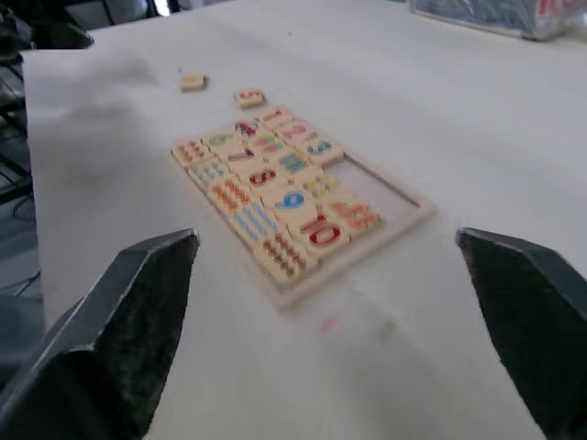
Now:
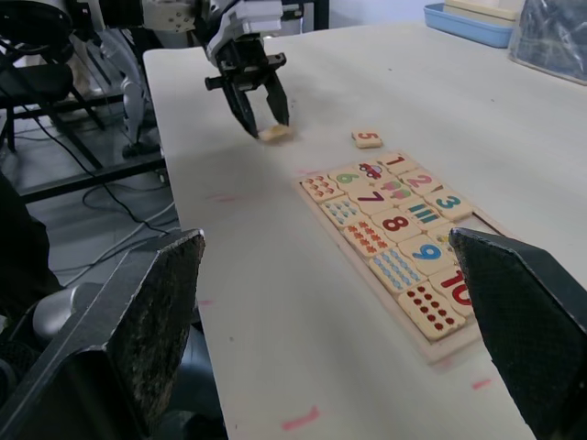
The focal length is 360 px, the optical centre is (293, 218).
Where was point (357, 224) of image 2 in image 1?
[222, 183]
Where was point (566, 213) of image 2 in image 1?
[436, 144]
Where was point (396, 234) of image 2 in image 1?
[262, 187]
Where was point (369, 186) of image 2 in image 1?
[241, 144]
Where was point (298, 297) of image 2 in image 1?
hidden
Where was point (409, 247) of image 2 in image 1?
[272, 199]
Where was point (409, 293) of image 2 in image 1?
[265, 245]
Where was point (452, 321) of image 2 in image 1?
[304, 264]
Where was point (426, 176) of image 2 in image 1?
[300, 126]
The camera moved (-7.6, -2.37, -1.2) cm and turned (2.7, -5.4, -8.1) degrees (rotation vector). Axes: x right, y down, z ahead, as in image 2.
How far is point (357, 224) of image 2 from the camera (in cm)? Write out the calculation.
Same point in image 1: (222, 183)
Lens distortion: small
Without the rotation = (222, 183) rotated by (-2.7, 5.4, 8.1) degrees = (261, 193)
Parallax in x = 261 - 357 = -96 px
Pixels from centre = 261 - 293 = -32 px
Depth = (focal length · move right - pixels from centre · move ahead) / parallax = (360 · (-7.6) - (-32) · (-1.2)) / (-96) = (-2736 - 38.4) / (-96) = -2774.4 / (-96) = 28.9 cm
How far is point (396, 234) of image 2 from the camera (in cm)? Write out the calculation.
Same point in image 1: (262, 187)
Lens distortion: small
Without the rotation = (262, 187) rotated by (-2.7, 5.4, 8.1) degrees = (299, 202)
Parallax in x = 299 - 396 = -97 px
Pixels from centre = 299 - 293 = 6 px
Depth = (focal length · move right - pixels from centre · move ahead) / parallax = (360 · (-7.6) - 6 · (-1.2)) / (-97) = (-2736 - (-7.2)) / (-97) = -2728.8 / (-97) = 28.1 cm
